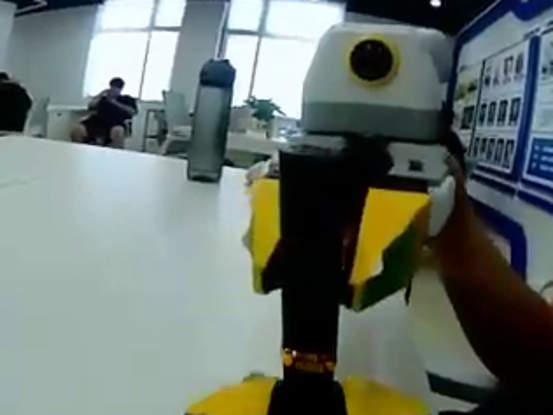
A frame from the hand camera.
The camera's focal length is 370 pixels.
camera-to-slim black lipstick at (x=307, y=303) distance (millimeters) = 96
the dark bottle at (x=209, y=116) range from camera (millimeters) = 671
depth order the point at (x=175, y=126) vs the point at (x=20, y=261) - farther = point at (x=175, y=126)
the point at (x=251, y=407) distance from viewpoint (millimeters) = 89
